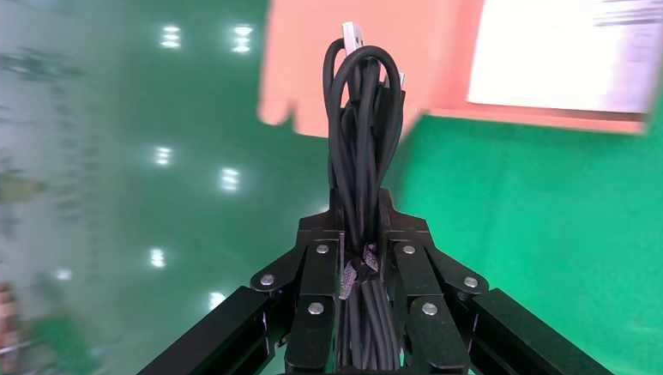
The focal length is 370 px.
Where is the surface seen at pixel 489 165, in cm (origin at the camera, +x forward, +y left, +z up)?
(38.3, -16.4, 2.3)

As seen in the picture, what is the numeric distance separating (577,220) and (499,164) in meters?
0.09

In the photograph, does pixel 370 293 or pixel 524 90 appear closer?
pixel 370 293

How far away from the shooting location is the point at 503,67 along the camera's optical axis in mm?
351

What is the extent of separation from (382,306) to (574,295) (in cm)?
29.6

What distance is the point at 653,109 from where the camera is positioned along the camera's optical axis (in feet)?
0.99

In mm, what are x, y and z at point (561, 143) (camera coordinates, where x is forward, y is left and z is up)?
(344, -216, 41)

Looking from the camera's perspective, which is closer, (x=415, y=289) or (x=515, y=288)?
(x=415, y=289)

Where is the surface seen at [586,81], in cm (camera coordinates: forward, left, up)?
(31.5, -21.9, 9.1)

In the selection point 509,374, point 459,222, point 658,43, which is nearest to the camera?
point 509,374

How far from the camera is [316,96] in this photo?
44.6 cm

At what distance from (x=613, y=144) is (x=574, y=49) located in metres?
0.09

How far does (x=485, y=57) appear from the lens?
35.9cm

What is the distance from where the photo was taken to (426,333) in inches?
3.37

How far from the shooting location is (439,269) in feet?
0.37

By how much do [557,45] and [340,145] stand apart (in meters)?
0.28

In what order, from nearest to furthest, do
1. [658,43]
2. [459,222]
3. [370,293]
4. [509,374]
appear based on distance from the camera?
[509,374] → [370,293] → [658,43] → [459,222]

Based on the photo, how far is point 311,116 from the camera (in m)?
0.45

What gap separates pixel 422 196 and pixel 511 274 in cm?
12.4

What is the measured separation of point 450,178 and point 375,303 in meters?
0.29

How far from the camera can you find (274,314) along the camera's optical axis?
0.10m

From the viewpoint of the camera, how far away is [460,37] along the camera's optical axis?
0.37 metres

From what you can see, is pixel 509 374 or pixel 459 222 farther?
pixel 459 222
